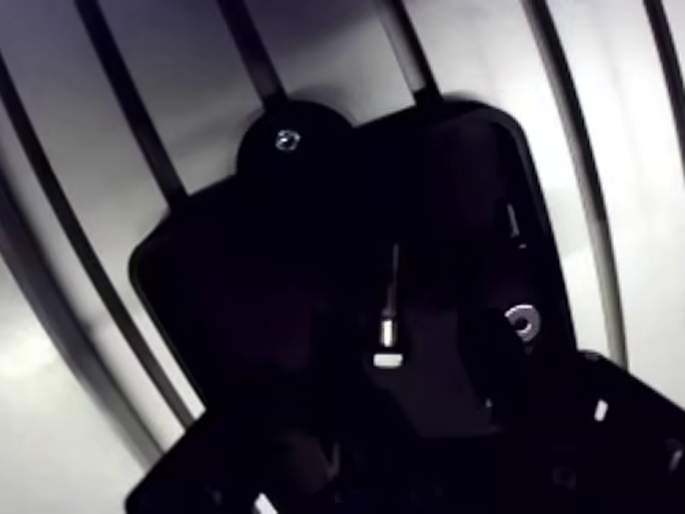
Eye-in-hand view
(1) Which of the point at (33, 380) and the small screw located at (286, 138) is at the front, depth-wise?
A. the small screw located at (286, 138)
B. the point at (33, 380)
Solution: A. the small screw located at (286, 138)
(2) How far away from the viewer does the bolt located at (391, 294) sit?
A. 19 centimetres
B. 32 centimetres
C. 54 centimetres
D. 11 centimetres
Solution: A. 19 centimetres
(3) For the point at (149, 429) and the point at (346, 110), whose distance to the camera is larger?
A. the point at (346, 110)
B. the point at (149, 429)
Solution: B. the point at (149, 429)
